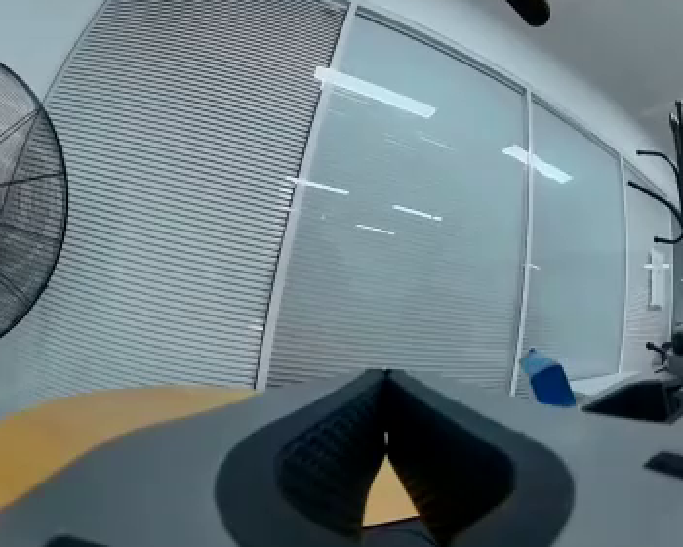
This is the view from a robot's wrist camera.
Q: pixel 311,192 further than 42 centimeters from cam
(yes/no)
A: yes
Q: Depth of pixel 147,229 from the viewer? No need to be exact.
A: 91 centimeters
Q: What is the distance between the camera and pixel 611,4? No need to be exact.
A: 109 centimeters
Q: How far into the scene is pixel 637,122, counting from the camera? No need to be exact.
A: 167 centimeters
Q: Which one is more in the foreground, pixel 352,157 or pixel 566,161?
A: pixel 352,157
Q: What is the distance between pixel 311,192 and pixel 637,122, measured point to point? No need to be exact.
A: 305 centimeters
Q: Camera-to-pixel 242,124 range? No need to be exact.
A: 97 centimeters
